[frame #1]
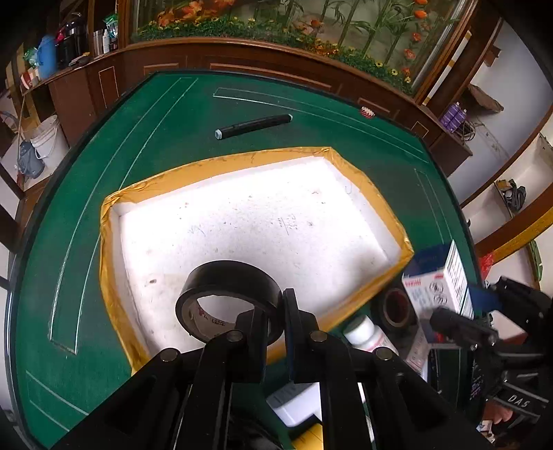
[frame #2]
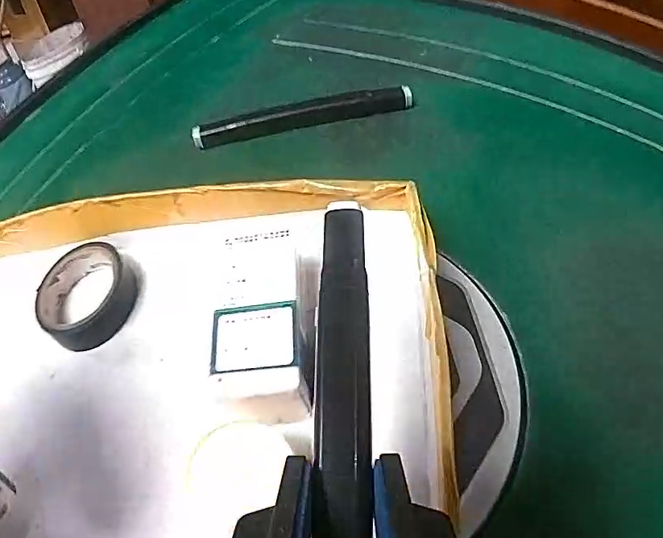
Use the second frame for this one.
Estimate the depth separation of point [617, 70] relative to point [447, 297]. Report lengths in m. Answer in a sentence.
My estimate is 0.123 m.
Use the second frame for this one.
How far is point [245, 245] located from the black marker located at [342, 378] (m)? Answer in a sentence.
It's about 0.103 m.
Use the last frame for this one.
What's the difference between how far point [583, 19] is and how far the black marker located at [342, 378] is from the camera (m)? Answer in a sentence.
My estimate is 0.769 m.
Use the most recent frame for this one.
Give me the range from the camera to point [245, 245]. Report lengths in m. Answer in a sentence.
It's 0.213 m away.
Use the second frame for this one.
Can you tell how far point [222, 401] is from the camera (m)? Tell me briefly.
0.175 m.
